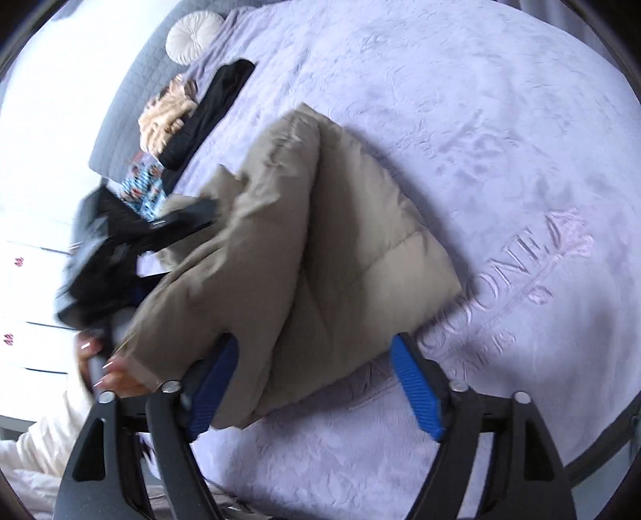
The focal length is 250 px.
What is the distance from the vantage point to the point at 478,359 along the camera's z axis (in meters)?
0.134

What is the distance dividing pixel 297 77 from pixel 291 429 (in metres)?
0.541

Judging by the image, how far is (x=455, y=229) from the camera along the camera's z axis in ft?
0.546

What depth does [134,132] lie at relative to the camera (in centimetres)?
113.5

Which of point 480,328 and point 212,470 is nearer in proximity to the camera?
point 480,328

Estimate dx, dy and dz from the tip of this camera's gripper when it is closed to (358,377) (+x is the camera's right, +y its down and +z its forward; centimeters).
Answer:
(3.5, 5.0, 5.6)

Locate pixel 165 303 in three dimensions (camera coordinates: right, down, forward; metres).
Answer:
(-0.069, 0.015, 0.098)

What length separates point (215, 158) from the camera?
49.9cm

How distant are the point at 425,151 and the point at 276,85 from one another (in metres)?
0.379

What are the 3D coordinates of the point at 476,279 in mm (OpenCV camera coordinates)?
(117, 5, 148)

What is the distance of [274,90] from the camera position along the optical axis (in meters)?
0.390

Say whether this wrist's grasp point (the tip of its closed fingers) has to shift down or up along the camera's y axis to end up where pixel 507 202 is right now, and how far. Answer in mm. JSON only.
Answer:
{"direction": "up", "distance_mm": 90}

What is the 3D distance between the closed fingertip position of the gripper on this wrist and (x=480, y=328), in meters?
0.116

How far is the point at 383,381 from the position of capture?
0.171 metres

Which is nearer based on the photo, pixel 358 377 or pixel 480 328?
pixel 480 328

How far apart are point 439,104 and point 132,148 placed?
6.172 feet

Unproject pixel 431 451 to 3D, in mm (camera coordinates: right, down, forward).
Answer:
(85, 129, 126)

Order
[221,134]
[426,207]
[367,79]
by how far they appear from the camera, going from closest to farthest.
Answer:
[426,207] < [367,79] < [221,134]

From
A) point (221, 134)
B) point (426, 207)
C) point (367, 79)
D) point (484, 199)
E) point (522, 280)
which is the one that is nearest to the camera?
point (522, 280)

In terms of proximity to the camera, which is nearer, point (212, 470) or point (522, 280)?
point (522, 280)

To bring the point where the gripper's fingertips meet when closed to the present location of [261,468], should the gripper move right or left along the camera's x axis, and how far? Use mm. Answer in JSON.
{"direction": "left", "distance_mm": 69}

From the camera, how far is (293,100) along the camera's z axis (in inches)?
13.35

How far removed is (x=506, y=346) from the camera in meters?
0.122

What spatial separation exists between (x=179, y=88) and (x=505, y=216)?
1.418 meters

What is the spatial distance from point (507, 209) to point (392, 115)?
16.1cm

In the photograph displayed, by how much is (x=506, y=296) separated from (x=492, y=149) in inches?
4.92

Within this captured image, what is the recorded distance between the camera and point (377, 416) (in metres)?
0.167
